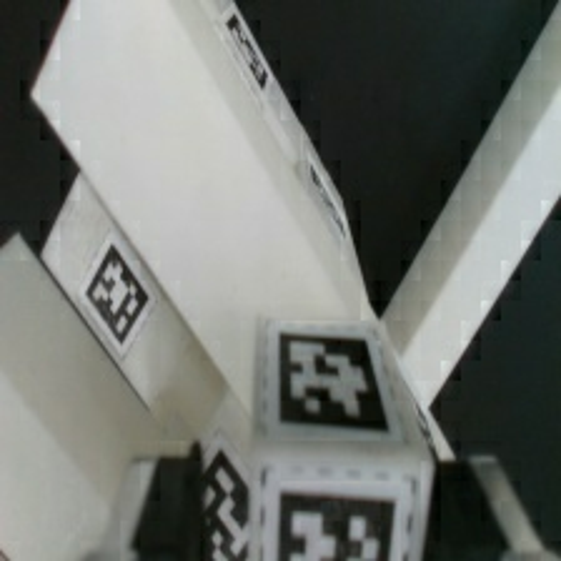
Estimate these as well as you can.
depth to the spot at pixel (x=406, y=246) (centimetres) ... 20.0
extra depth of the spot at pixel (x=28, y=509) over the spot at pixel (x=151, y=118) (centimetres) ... 2.6
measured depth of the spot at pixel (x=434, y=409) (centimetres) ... 22.0
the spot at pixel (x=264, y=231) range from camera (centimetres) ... 9.8
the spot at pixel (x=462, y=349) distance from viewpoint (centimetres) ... 17.8
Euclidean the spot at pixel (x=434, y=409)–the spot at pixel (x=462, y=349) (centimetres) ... 4.8
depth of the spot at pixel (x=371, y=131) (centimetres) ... 18.9
